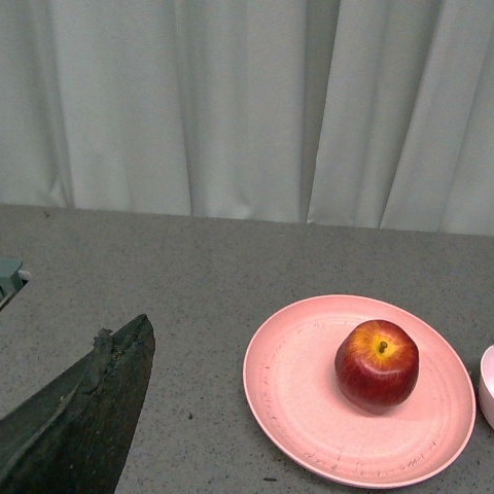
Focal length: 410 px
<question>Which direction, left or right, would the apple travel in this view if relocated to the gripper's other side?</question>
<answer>left</answer>
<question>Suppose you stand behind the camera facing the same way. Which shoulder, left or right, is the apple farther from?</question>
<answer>left</answer>
